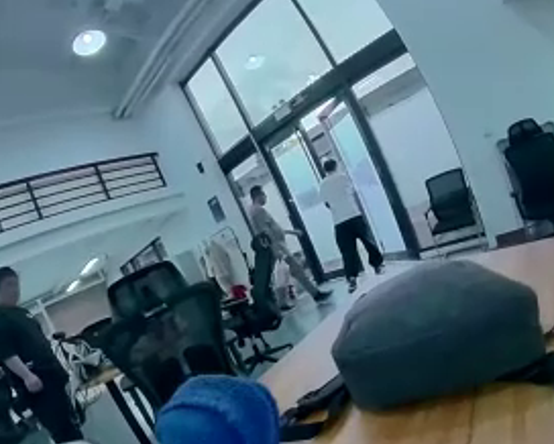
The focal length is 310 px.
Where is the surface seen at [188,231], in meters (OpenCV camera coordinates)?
(-1.830, 0.150, 6.286)

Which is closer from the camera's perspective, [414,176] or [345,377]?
[345,377]

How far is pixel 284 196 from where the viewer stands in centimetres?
526.7

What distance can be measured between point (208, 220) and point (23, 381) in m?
4.708

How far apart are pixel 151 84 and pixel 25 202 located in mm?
3241

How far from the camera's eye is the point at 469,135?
131.15 inches

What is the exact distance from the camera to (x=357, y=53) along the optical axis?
4.104m

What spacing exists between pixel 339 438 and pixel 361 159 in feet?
14.282

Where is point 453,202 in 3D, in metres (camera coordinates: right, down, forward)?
(2.073, -0.296, 3.573)

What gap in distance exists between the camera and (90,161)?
5348mm

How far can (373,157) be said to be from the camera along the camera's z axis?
430.4 centimetres

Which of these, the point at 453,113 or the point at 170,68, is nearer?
the point at 453,113

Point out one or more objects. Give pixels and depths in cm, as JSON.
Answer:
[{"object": "backpack", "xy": [440, 328], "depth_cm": 38.3}]

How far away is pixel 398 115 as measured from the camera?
4.032m

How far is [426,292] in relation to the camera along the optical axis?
0.443 metres

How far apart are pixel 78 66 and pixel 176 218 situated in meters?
3.752

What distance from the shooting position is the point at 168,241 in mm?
6833

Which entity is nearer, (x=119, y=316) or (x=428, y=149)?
(x=119, y=316)
